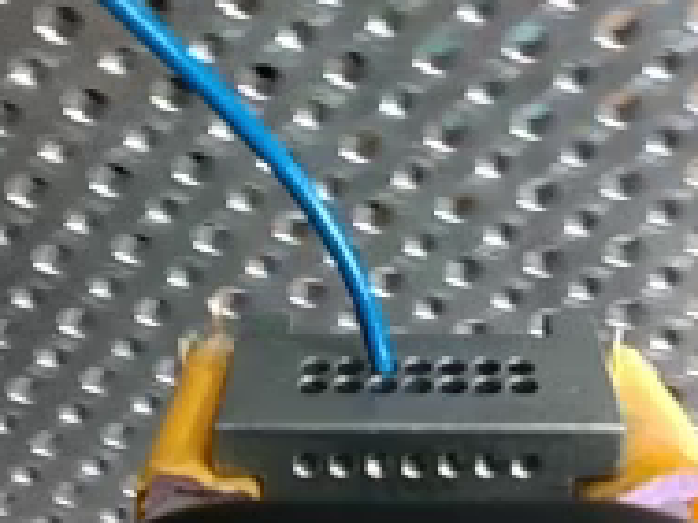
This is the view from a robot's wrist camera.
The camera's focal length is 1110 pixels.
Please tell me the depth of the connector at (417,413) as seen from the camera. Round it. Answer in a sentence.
From the lens, the connector at (417,413) is about 0.11 m away.

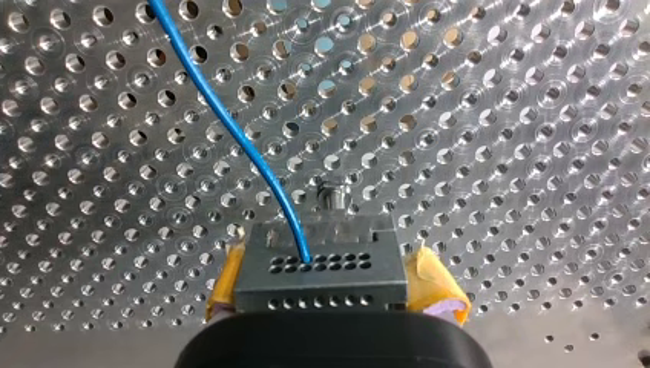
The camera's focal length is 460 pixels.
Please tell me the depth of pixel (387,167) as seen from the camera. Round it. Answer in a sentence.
From the lens, pixel (387,167) is about 0.25 m away.

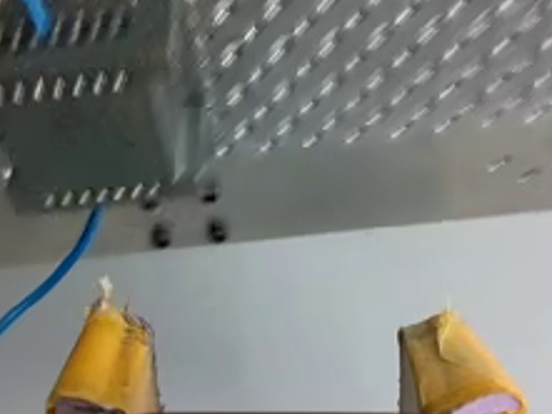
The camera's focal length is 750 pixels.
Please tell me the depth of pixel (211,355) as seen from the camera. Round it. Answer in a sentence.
From the lens, pixel (211,355) is about 0.50 m away.

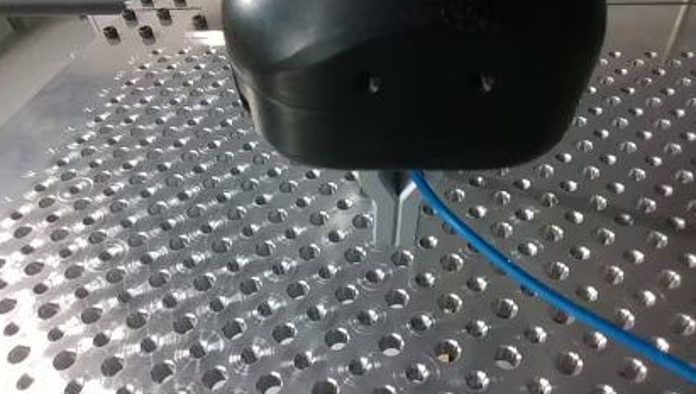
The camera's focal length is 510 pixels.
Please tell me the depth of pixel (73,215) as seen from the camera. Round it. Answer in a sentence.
From the lens, pixel (73,215) is about 0.25 m away.

